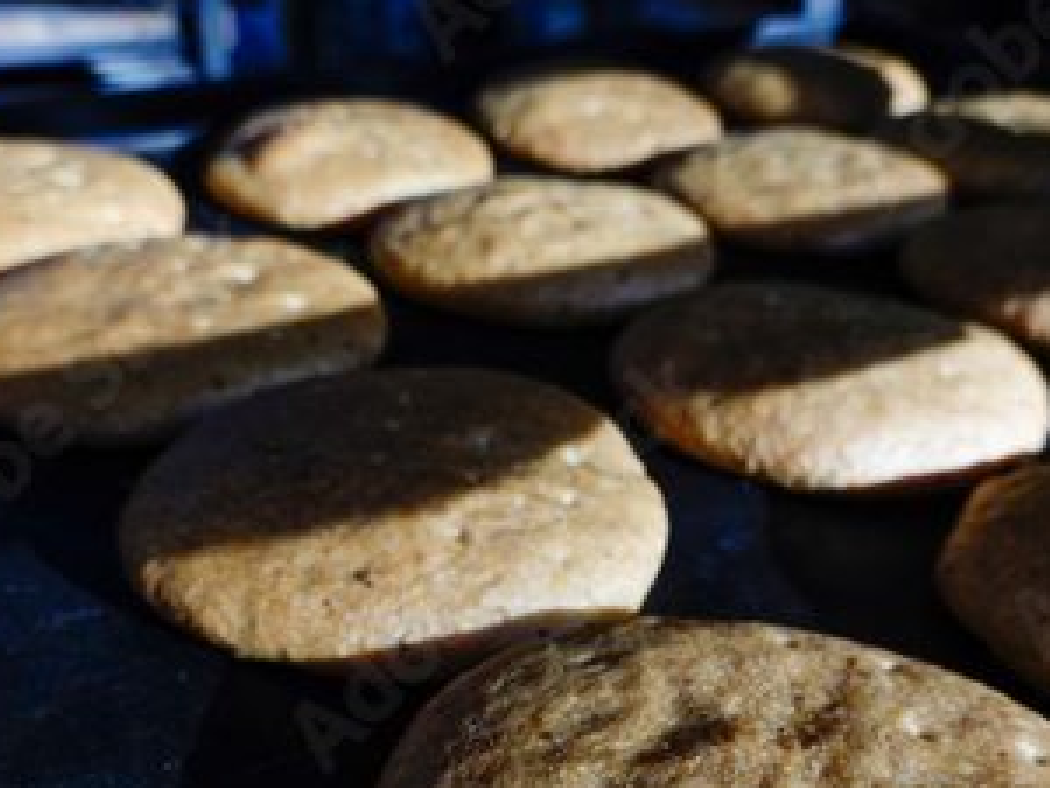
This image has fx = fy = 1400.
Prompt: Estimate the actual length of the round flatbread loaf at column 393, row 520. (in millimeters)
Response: 110 mm

